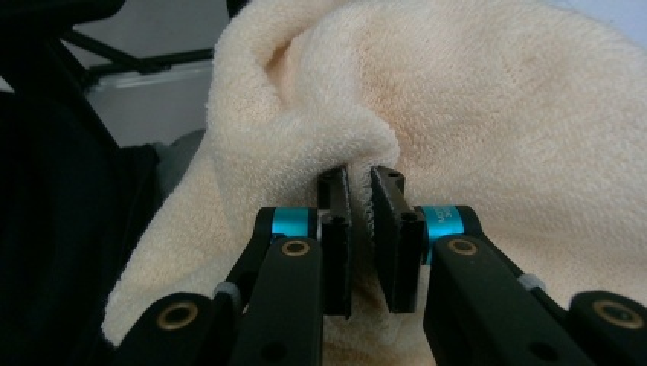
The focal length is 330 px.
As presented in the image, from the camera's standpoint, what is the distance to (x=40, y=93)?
374 millimetres

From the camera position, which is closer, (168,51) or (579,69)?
(579,69)

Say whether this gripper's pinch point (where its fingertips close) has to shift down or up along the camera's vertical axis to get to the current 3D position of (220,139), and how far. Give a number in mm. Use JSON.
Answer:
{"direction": "up", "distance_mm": 22}

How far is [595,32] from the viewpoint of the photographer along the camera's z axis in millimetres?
113

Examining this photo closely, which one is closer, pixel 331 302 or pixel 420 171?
pixel 331 302

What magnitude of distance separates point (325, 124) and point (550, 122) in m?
0.075

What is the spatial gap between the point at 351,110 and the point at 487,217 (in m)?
0.060

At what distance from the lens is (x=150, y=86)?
1.315 metres

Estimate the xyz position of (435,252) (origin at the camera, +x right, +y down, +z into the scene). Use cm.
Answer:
(2.4, 1.5, 7.1)

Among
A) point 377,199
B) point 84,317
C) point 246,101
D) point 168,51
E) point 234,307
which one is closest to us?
point 234,307

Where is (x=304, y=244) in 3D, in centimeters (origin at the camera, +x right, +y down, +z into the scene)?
(-0.4, 1.3, 7.0)

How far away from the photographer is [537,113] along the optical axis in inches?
4.44

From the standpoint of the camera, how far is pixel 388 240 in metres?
0.085

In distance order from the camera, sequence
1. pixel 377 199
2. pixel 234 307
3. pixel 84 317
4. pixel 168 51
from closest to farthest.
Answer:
pixel 234 307 < pixel 377 199 < pixel 84 317 < pixel 168 51

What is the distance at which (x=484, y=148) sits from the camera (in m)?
0.119

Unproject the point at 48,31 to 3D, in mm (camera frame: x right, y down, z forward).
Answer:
(-262, -144, 313)

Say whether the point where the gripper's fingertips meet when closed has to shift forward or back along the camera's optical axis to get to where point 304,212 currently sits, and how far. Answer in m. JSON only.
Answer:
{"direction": "back", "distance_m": 0.026}

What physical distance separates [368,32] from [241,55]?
0.051 m

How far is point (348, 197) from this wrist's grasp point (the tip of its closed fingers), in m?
0.021

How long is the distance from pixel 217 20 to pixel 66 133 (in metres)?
1.401

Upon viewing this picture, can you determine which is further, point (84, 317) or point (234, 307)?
point (84, 317)

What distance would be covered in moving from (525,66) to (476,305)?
0.336 ft

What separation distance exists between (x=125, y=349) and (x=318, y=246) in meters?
0.037

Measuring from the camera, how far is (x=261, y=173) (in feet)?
0.364

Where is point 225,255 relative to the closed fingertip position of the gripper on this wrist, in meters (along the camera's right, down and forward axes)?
(-0.044, 0.020, 0.007)

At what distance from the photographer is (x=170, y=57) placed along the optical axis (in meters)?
1.352

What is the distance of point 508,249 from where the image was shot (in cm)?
11.6
